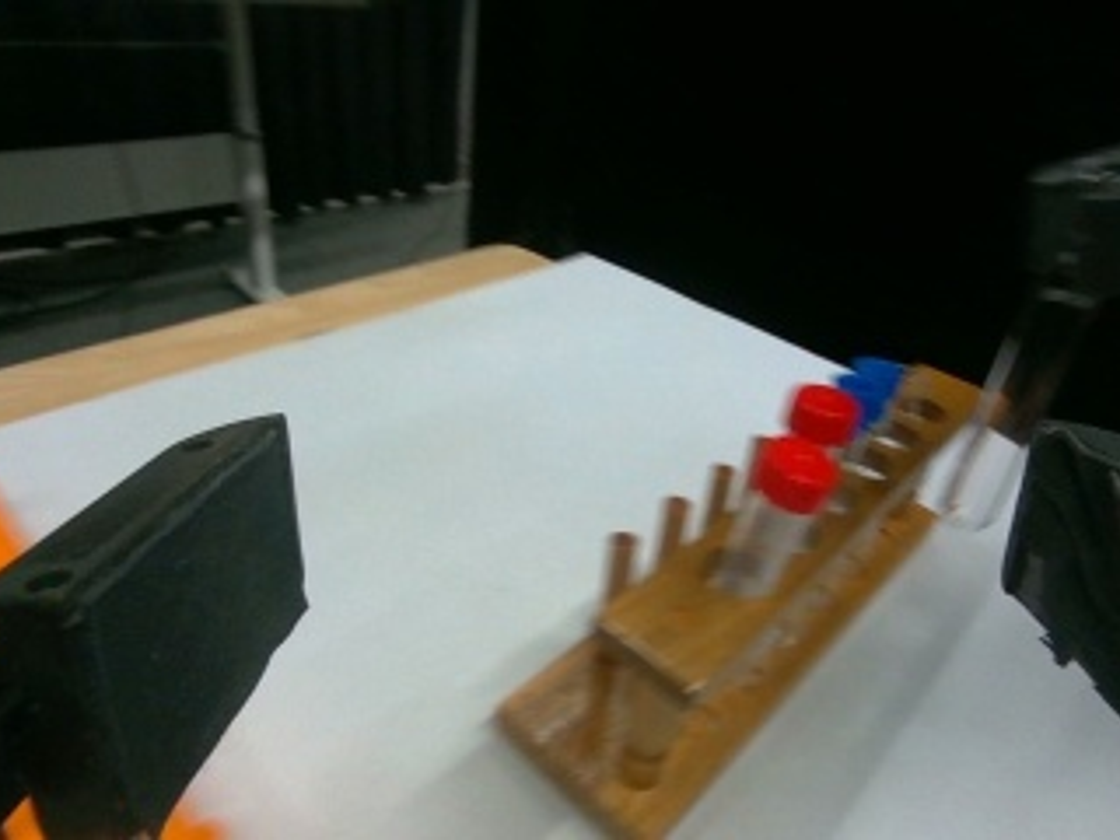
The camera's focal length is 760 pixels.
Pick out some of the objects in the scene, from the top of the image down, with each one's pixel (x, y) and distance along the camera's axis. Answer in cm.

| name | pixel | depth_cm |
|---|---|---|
| red-capped vial | [820, 414] | 22.3 |
| red-capped vial | [792, 477] | 19.3 |
| wooden test tube rack | [677, 673] | 19.4 |

